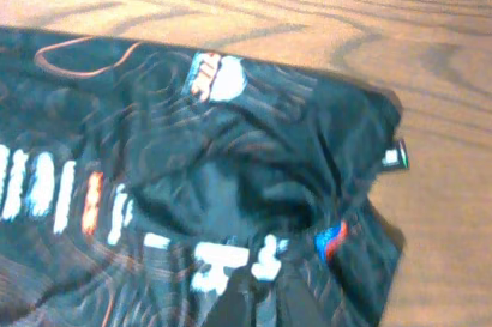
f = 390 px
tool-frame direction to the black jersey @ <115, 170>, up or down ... Down.
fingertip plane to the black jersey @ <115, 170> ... 28.0cm.
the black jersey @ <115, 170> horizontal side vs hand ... Left.
